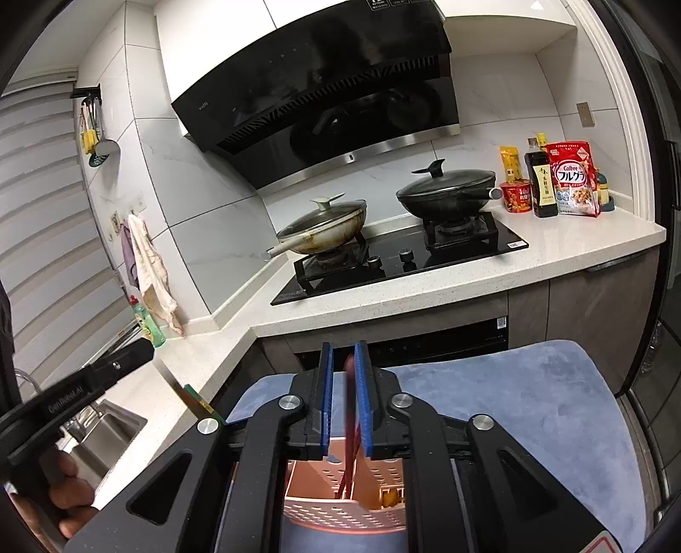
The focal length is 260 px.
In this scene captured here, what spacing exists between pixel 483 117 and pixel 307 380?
1.156 m

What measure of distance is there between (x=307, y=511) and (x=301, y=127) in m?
1.030

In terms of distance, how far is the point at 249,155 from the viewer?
90.4 centimetres

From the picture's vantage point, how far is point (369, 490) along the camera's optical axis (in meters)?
0.213

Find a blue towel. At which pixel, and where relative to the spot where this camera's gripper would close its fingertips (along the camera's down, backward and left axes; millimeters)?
(532, 404), offset (133, -148, -271)

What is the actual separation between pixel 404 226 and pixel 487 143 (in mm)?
518

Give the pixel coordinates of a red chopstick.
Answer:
(351, 391)

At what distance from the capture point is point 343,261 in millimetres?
871

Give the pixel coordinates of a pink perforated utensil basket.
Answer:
(341, 515)

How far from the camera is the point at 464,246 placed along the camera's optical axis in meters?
0.677

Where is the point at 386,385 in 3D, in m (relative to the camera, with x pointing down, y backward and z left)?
(0.035, -0.088, -0.015)

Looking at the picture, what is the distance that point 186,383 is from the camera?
1.757 feet

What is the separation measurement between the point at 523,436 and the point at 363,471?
0.728ft

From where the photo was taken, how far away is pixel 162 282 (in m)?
0.711

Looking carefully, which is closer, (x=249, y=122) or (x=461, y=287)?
(x=461, y=287)

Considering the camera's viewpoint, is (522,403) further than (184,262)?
No

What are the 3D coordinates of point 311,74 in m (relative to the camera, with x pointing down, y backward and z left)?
(-0.618, -0.584, 0.090)

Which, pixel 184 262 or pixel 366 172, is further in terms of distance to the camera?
pixel 366 172

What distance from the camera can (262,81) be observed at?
59.4 centimetres

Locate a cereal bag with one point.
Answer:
(573, 179)

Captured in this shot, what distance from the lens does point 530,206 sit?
2.470 ft
